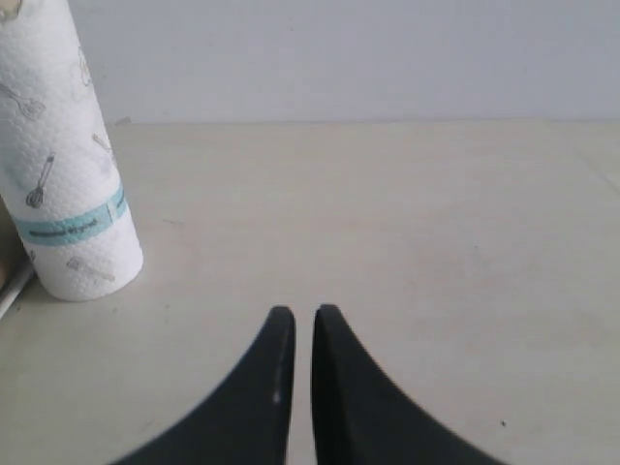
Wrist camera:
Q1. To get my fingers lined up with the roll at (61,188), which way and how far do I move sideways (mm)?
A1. Probably 167 millimetres to the left.

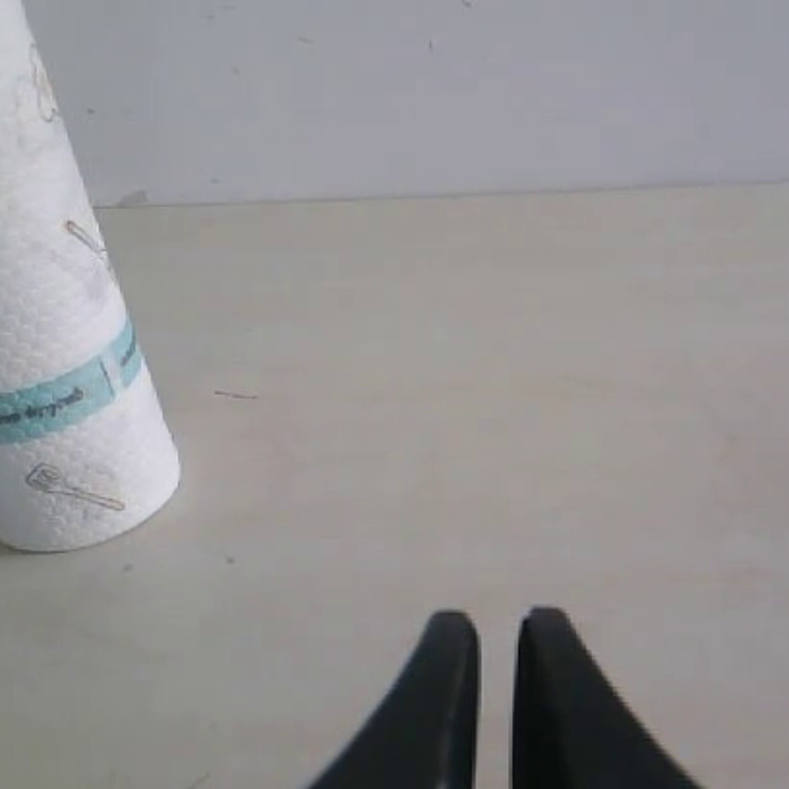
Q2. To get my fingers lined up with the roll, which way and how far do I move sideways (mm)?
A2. Probably 166 millimetres to the left.

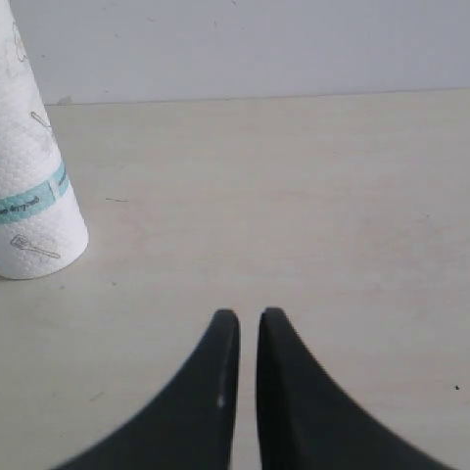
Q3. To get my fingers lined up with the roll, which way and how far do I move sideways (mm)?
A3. Probably 166 millimetres to the left.

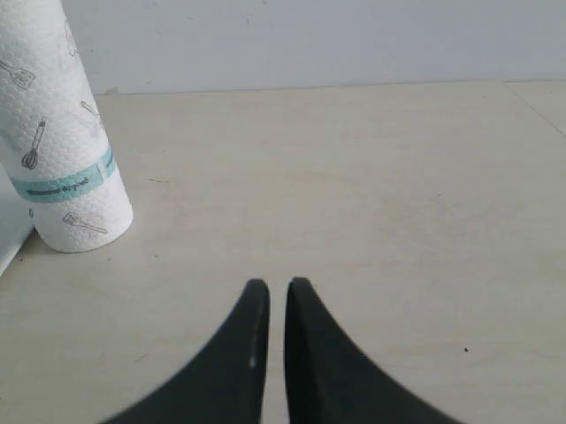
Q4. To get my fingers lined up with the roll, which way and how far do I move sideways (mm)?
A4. Probably 166 millimetres to the left.

